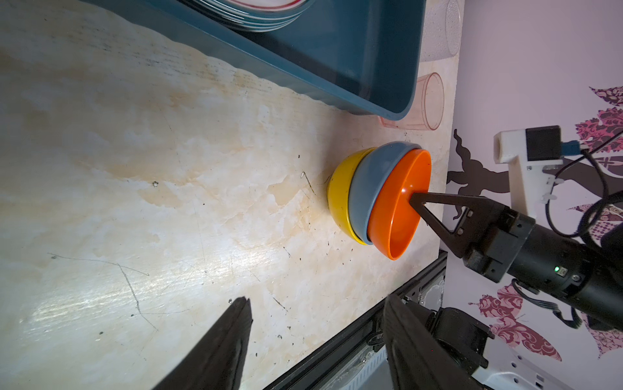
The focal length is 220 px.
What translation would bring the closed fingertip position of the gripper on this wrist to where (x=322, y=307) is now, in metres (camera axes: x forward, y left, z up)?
(0.218, -0.014, -0.113)

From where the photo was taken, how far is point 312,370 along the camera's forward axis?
0.308m

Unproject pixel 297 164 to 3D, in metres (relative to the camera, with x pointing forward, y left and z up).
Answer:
(0.254, 0.019, 0.023)

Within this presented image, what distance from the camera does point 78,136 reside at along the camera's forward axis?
0.136 meters

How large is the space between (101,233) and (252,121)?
139mm

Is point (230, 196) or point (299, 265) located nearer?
point (230, 196)

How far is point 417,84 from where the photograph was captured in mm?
293

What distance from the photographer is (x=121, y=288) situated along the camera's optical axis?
15.7 centimetres

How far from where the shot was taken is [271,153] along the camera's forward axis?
0.749 feet

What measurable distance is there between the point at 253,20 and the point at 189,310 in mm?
227

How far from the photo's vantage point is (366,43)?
0.306m

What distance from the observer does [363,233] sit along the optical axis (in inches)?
8.92

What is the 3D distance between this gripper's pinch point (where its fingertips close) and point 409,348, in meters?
0.040

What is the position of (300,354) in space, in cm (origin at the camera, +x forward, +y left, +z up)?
(29.2, 1.8, -21.2)

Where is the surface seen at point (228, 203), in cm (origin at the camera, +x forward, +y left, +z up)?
(20.4, 8.0, -1.6)

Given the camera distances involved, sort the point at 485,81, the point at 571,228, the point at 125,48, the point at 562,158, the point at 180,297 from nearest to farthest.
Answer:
the point at 125,48
the point at 180,297
the point at 562,158
the point at 571,228
the point at 485,81

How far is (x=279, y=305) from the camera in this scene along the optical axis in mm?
259

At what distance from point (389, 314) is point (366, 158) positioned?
16.3 cm

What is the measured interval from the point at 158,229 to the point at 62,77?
0.104 metres

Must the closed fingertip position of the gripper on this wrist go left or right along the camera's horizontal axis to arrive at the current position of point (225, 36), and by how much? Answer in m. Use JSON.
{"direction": "left", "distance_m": 0.048}

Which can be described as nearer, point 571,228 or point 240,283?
point 240,283

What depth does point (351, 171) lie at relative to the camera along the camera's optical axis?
235mm

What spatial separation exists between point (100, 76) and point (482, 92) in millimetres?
780

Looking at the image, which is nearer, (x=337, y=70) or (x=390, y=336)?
(x=390, y=336)

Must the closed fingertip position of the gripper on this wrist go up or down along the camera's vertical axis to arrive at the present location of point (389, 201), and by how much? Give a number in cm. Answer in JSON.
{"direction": "up", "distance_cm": 3.8}

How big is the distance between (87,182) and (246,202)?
11.2 centimetres

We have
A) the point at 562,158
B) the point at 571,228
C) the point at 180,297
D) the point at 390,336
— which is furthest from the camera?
the point at 571,228
